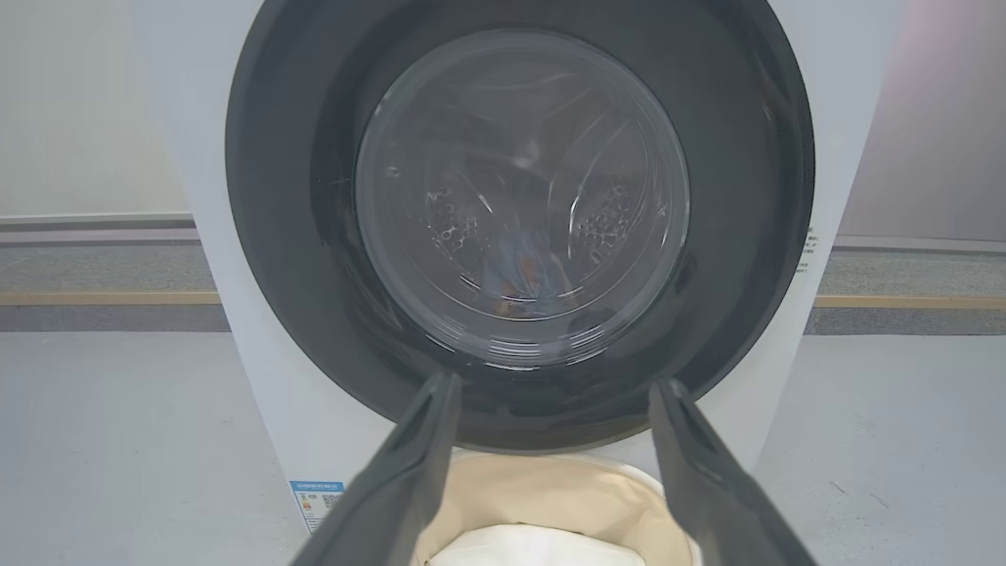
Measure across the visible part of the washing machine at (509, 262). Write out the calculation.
Actual size ≈ 57.9 cm
Edges: (209, 262), (825, 262)
Size in pixels = 825 - 209 = 616 px
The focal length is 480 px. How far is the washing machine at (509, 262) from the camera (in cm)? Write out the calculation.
Depth = focal length · actual size / size in pixels = 480 · 57.9 / 616 = 45.1 cm
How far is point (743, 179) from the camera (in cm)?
37.9
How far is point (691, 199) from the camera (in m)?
0.403
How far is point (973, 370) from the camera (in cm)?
113.5
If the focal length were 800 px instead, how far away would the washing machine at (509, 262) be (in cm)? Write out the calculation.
Depth = focal length · actual size / size in pixels = 800 · 57.9 / 616 = 75.2 cm
